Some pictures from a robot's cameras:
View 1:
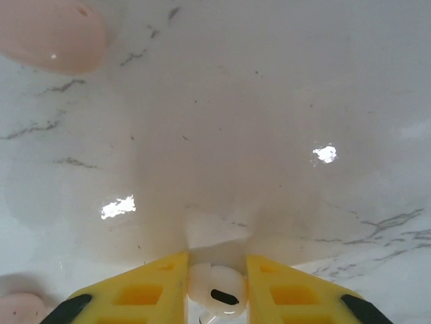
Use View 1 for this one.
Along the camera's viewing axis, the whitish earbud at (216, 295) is 3.4 inches out.
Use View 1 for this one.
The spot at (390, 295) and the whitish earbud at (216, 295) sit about 2.8 inches from each other.
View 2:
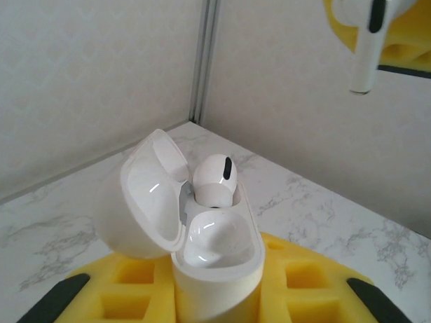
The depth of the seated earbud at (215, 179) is 3.5 inches.
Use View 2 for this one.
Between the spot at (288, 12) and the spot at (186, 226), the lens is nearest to the spot at (186, 226).
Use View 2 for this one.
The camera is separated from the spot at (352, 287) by 2.4 inches.
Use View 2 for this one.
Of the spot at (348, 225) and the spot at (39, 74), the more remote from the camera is the spot at (348, 225).
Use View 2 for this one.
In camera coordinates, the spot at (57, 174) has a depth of 21.7 inches.
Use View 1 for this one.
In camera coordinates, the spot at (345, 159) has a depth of 2.9 inches.
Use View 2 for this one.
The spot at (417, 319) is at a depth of 16.3 inches.
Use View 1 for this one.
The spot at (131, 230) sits 3.4 inches from the camera.
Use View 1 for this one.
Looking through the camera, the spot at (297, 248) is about 3.6 inches away.
